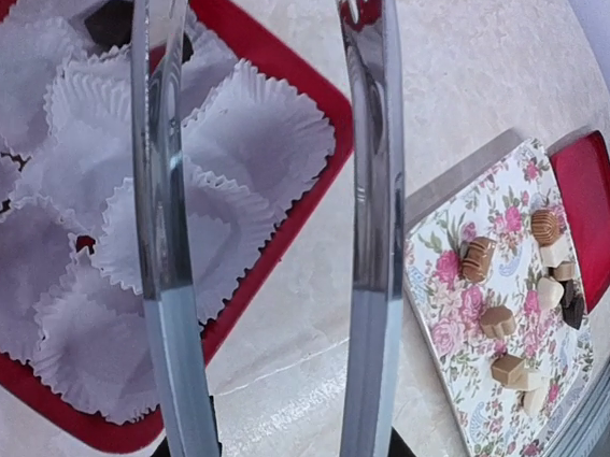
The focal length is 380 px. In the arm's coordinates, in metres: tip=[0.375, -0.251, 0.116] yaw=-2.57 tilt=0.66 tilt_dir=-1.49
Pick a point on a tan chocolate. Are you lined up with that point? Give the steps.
Tan chocolate: at (497, 322)
Where the gripper would land if lowered straight down: (212, 342)
Error right in the picture ≈ 0.200 m
Error up in the picture ≈ -0.009 m (measured parallel to the ground, though from here the point appears above the landing spot)
Picture right, in the arm's axes = (cos(yaw), sin(yaw)) = (cos(-2.57), sin(-2.57)) = (-0.841, -0.541)
Picture up, in the arm's axes = (-sin(yaw), cos(yaw)) = (0.541, -0.841)
Move = error right · picture right + error up · picture up = 0.200 · (-0.841, -0.541) + (-0.009) · (0.541, -0.841) = (-0.173, -0.101) m
Target = tip + move = (0.375, -0.251) + (-0.173, -0.101) = (0.202, -0.352) m
Distance to move = √((-0.173)² + (-0.101)²) = 0.200 m
Lined up (within 0.02 m)? 0.200 ≥ 0.02, so no
